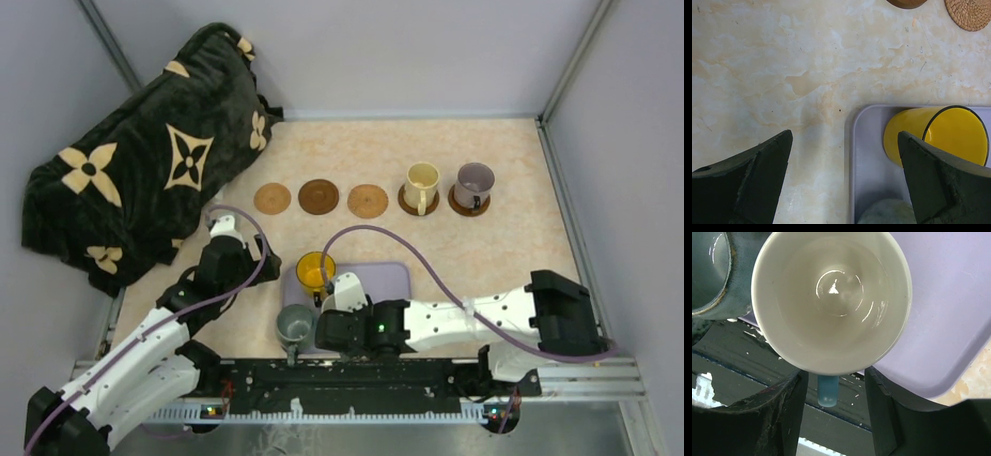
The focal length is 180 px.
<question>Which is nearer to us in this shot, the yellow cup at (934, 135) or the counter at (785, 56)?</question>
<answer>The counter</answer>
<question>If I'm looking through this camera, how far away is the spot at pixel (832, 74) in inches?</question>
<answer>9.4 inches</answer>
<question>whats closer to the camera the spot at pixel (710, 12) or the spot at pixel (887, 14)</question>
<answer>The spot at pixel (710, 12)</answer>
